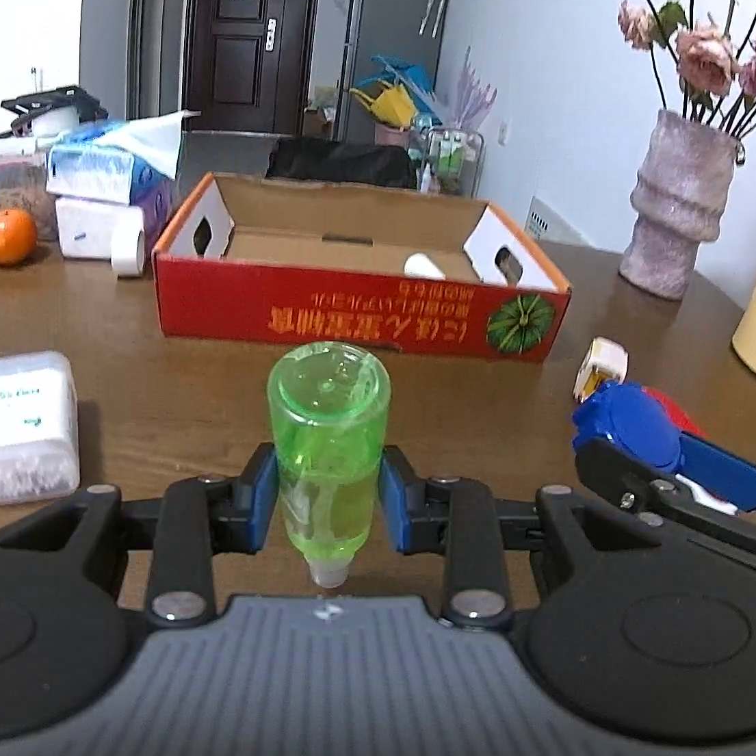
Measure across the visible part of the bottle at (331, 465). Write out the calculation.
Real size ≈ 2.6 cm
Edges: (278, 465), (380, 465)
Apparent size = 380 - 278 = 102 px
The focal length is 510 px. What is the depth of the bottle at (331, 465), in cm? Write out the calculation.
Depth = focal length * real size / apparent size = 510 * 2.6 / 102 = 13.0 cm
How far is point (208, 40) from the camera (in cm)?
405.7
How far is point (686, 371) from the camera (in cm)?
43.6
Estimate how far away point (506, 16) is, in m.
1.742
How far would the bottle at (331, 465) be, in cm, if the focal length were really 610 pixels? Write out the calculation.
Depth = focal length * real size / apparent size = 610 * 2.6 / 102 = 15.5 cm
